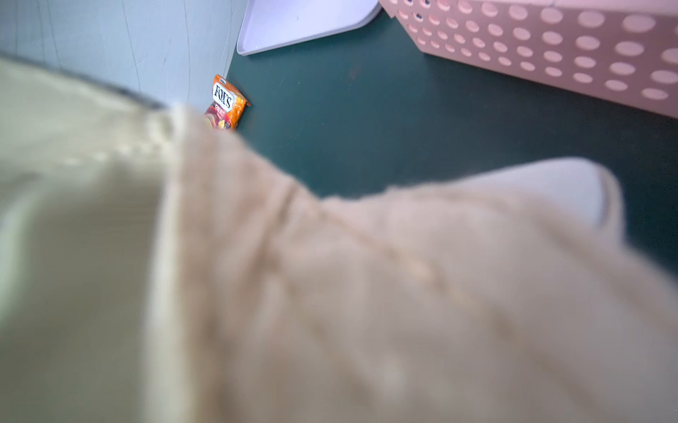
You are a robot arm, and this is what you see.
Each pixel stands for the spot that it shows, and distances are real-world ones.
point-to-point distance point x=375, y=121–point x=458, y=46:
0.094 m.
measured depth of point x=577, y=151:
0.147 m.
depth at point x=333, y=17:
0.323 m.
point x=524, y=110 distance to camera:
0.169 m.
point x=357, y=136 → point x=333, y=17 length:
0.180 m.
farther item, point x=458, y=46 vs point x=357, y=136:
Point x=357, y=136.
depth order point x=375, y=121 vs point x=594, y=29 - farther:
Point x=375, y=121.
